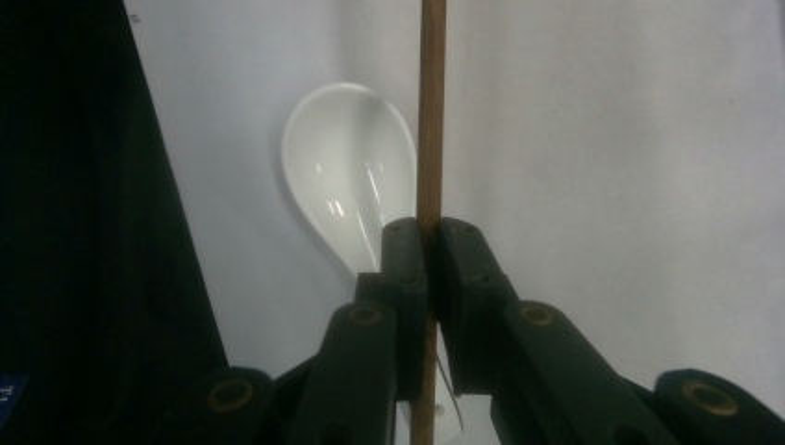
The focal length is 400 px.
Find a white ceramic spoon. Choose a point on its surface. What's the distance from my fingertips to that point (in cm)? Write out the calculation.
Where the fingertips would meet: at (423, 253), depth ~ 11.2 cm
White ceramic spoon: at (350, 169), depth ~ 13.1 cm
Ahead = object depth - fingertip depth = 13.1 - 11.2 = 1.9 cm
Right of the fingertips ~ -2.2 cm
Down from the fingertips ~ -2.6 cm
Straight-line distance = sqrt(ahead**2 + right**2 + down**2) = sqrt(1.9**2 + (-2.2)**2 + (-2.6)**2) = 3.9 cm
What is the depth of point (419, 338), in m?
0.076
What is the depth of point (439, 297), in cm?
9.4
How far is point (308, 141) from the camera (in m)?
0.124
